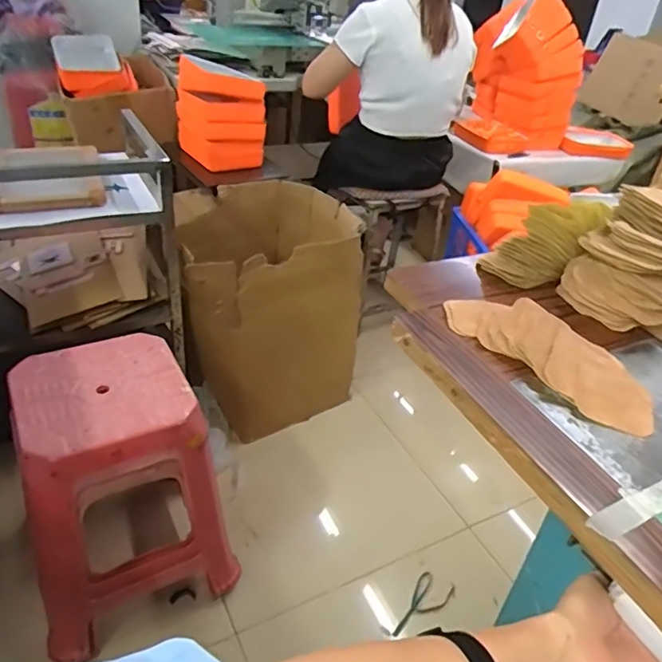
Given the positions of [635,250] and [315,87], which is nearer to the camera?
[635,250]

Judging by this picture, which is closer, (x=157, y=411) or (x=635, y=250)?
(x=635, y=250)

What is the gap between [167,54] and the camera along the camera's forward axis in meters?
1.844

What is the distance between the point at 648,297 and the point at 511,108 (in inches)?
62.63

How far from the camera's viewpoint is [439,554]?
126.8 centimetres

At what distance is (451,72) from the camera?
1516mm

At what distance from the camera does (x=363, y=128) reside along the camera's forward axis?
5.321 ft

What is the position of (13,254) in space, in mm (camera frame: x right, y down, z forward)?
(-717, -172, 1249)

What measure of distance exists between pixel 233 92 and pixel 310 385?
0.846 meters

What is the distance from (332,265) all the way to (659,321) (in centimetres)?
76.2

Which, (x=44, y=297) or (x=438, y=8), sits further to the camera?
(x=438, y=8)

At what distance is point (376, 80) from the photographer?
4.959ft

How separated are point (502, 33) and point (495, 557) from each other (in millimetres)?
1888

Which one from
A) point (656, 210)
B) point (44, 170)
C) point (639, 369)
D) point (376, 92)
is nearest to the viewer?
point (639, 369)

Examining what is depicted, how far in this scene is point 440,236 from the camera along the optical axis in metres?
1.981

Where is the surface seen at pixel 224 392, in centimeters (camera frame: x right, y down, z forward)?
(-27.1, 15.7, 140.7)

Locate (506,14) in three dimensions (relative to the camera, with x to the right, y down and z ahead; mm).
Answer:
(681, -1224, 2142)

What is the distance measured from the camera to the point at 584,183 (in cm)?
196.6

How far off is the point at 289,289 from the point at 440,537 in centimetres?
68.0

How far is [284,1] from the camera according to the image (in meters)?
1.939

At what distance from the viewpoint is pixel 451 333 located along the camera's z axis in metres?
0.655

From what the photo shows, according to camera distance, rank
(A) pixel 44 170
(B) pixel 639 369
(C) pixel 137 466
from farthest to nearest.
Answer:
(A) pixel 44 170, (C) pixel 137 466, (B) pixel 639 369

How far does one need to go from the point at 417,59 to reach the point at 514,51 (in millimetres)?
755
